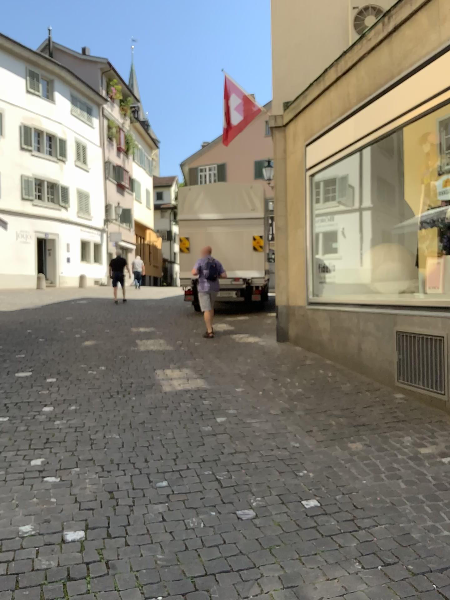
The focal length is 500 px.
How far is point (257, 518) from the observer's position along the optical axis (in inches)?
111

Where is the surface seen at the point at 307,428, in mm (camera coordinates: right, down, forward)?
(679, 1095, 4219)

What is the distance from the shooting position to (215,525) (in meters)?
2.73

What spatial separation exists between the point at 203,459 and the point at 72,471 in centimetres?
90

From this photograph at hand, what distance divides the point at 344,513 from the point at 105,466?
1.60m

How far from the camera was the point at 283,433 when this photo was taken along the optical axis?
4.11 metres

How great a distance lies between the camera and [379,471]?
3.43 meters

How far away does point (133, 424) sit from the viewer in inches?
170

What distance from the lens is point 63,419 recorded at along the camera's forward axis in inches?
173

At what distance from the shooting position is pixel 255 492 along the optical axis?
3.11 metres

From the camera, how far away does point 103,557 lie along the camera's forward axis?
7.85ft

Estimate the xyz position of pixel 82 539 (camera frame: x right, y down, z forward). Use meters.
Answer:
(-0.73, 1.22, 2.54)

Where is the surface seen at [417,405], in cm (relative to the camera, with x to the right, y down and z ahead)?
(182, 102, 478)

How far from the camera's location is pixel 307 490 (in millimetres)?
3158
